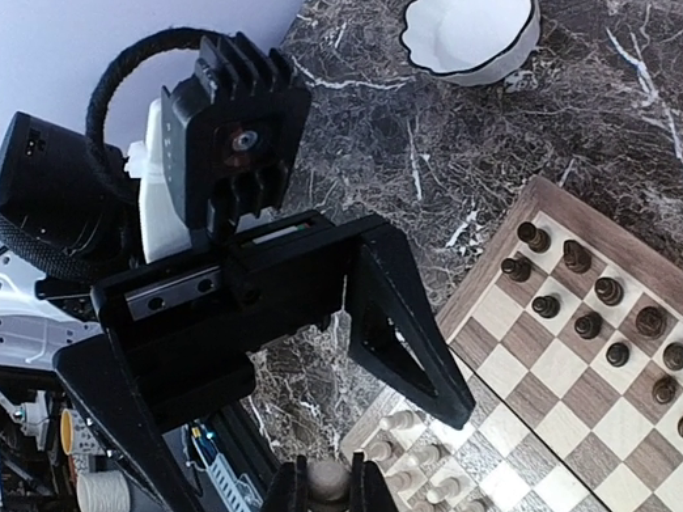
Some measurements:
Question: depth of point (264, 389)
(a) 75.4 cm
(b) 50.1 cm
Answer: (b) 50.1 cm

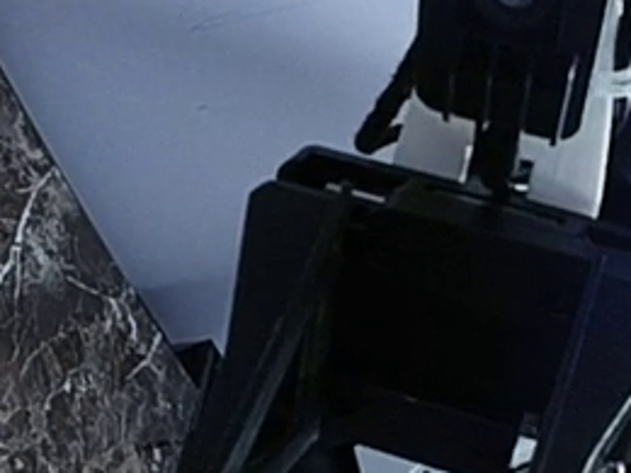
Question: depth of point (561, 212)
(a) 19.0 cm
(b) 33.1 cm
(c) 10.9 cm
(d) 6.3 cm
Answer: (a) 19.0 cm

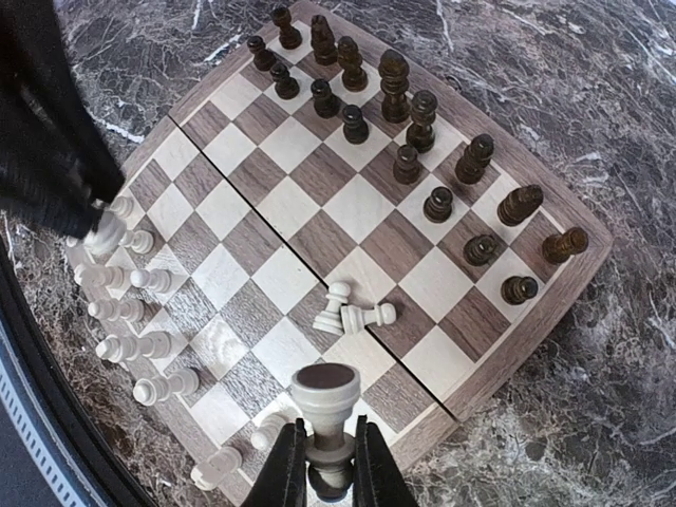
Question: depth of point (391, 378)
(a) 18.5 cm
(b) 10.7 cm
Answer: (a) 18.5 cm

